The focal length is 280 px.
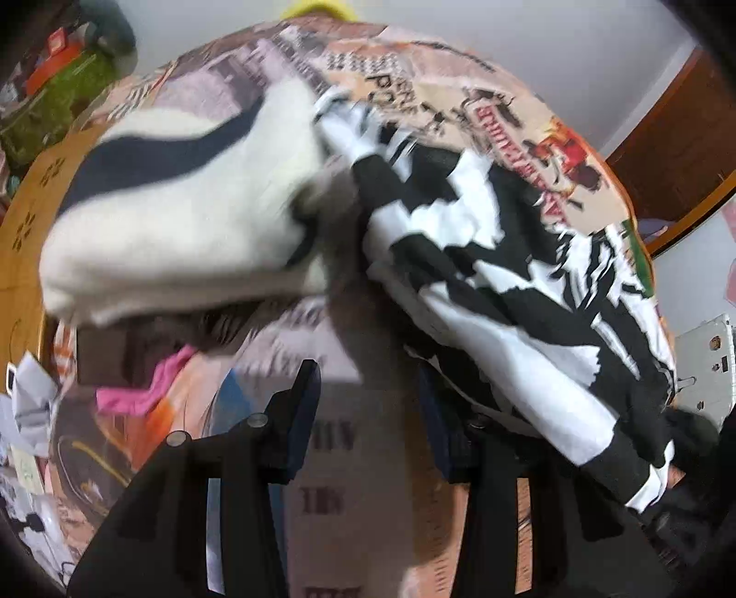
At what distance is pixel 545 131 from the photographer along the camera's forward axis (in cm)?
36.0

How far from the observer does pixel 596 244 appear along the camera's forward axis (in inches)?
10.29

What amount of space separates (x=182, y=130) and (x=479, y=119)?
0.423 m

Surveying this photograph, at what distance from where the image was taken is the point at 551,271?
212 mm

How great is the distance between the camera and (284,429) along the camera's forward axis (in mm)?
78

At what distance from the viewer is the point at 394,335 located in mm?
165

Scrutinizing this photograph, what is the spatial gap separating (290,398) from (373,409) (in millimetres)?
63

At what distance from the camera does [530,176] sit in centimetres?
34.6

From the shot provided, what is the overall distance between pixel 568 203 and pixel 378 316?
368 millimetres

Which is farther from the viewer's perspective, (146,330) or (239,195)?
(146,330)

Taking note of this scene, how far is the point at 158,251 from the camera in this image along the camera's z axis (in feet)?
0.314

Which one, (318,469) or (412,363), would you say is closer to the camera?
(318,469)

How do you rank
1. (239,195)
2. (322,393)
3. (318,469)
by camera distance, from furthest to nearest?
(322,393), (318,469), (239,195)

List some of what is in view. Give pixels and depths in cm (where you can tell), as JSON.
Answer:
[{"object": "pink scrap", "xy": [138, 395], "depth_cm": 15.2}, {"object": "wooden board", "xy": [27, 221]}, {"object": "garment", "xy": [506, 294]}]

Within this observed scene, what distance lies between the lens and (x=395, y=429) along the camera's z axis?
0.453 ft

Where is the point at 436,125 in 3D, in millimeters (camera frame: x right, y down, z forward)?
(77, -194, 272)

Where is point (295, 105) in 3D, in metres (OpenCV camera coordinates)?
(-0.043, -0.111, 0.132)

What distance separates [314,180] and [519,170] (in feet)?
1.257
